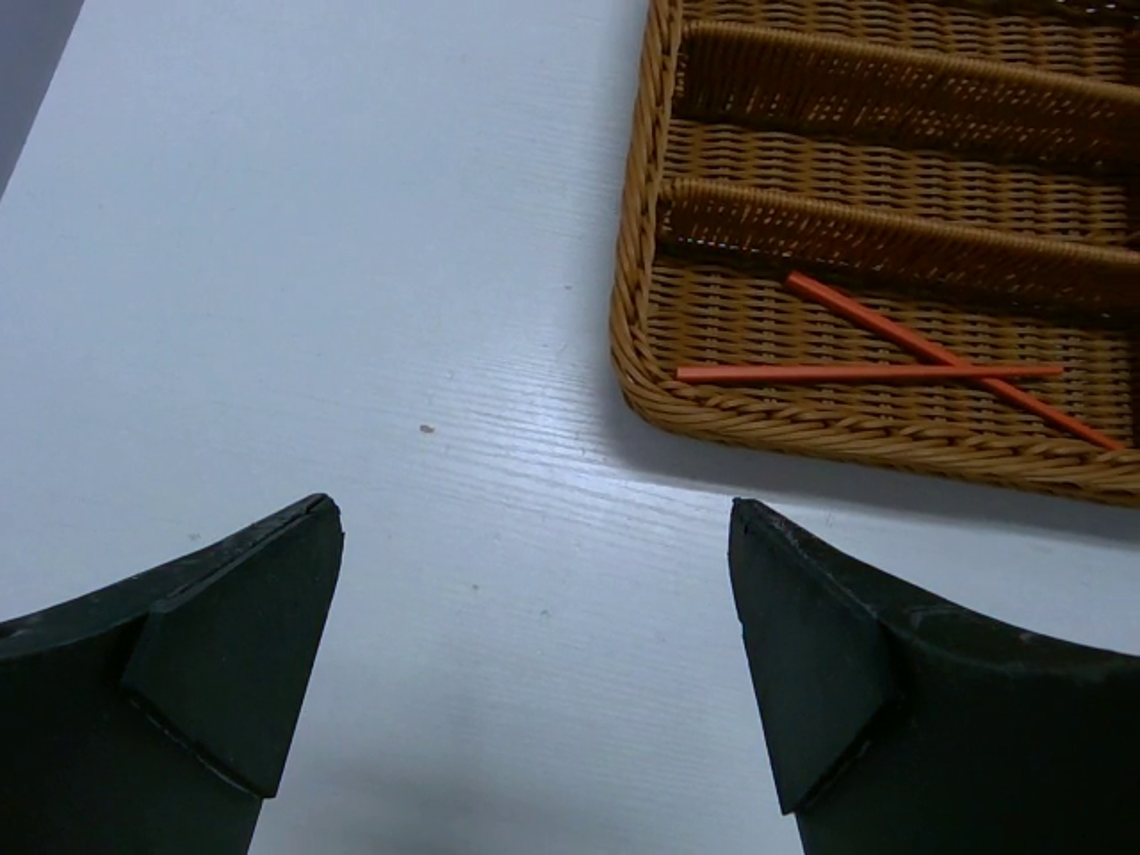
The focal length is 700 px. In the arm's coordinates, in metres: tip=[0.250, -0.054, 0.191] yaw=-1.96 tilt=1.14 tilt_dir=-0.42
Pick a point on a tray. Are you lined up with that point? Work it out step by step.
Tray: at (741, 196)
Going straight down, the gripper lands at: (527, 569)
Error right in the image ≈ 0.090 m
Error up in the image ≈ 0.153 m
Image right, in the arm's axes = (cos(yaw), sin(yaw)) = (cos(-1.96), sin(-1.96)) = (-0.379, -0.925)
Image up, in the arm's axes = (-sin(yaw), cos(yaw)) = (0.925, -0.379)
Move = error right × image right + error up × image up = 0.090 × (-0.379, -0.925) + 0.153 × (0.925, -0.379) = (0.107, -0.141) m
New position = tip + move = (0.250, -0.054) + (0.107, -0.141) = (0.357, -0.195) m
Distance to move = √(0.107² + (-0.141)²) = 0.177 m
Lined up (within 0.02 m)? 0.177 ≥ 0.02, so no
